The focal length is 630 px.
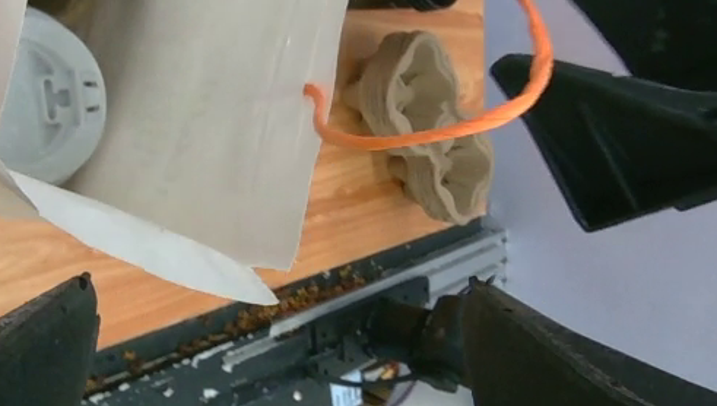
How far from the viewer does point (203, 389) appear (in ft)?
1.72

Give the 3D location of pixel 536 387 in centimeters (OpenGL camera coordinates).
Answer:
(2.9, -3.1, -10.9)

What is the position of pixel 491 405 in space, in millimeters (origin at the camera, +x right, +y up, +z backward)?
(26, -41, -129)

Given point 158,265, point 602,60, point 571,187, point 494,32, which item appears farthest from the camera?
point 494,32

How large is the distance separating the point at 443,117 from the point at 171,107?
40.5 cm

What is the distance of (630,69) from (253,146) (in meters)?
0.21

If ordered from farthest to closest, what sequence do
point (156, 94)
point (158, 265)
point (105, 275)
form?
point (105, 275), point (156, 94), point (158, 265)

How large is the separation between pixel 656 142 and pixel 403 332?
43.7cm

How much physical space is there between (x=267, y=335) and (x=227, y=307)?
0.06m

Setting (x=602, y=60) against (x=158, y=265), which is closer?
(x=158, y=265)

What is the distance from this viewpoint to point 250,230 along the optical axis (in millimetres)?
229

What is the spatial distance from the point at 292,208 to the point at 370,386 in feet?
1.66

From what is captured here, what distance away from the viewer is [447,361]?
0.60 meters

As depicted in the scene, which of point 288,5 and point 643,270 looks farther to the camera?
point 643,270

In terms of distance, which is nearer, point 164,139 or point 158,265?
point 158,265

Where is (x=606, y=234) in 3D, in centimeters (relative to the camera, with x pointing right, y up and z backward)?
(31.4, -4.1, -84.9)

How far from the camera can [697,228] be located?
78.5cm

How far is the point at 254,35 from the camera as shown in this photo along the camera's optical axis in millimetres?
257

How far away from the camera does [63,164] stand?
0.29 m

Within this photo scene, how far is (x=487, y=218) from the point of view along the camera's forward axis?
0.93 meters

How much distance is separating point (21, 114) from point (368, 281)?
474 mm

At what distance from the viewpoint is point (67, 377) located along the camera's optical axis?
0.12 metres

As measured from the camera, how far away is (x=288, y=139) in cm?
22.6
